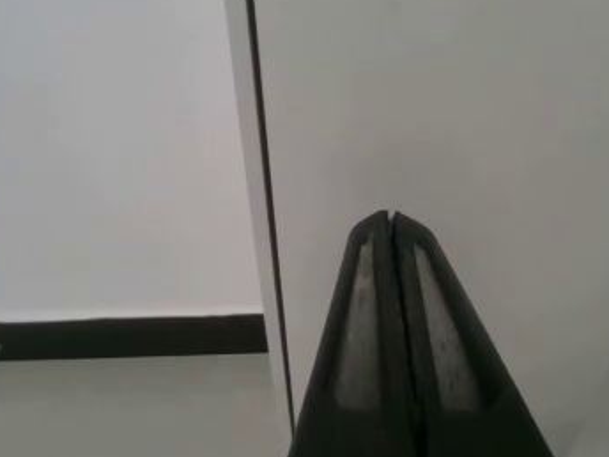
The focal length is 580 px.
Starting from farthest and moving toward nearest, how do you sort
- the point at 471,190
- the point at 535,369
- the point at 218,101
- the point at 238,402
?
the point at 238,402 → the point at 218,101 → the point at 535,369 → the point at 471,190

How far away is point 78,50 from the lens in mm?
583

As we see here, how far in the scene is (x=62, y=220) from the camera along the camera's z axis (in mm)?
705

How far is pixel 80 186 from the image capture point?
2.221 feet

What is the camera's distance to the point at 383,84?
0.285 meters

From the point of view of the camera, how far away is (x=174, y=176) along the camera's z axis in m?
0.667

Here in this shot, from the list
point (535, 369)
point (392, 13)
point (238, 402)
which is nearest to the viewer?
point (392, 13)

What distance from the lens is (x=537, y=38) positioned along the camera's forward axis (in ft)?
0.898

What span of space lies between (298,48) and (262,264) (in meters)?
0.128

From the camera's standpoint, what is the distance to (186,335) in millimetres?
804

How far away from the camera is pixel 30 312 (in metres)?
0.793

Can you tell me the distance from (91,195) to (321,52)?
1.579 feet

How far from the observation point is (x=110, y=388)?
0.793 metres

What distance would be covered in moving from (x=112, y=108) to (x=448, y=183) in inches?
16.43

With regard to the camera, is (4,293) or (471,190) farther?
(4,293)

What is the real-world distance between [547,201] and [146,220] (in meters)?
0.495

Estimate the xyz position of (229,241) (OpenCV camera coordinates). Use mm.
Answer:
(-91, 17, 721)

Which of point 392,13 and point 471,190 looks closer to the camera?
point 392,13

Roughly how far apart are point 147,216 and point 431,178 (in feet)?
1.498

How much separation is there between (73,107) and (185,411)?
15.74 inches

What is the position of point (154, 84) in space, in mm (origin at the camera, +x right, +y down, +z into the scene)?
(-148, -144, 602)

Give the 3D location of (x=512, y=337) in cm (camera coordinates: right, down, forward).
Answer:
(15.0, 7.8, 40.5)

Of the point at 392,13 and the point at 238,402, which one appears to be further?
the point at 238,402
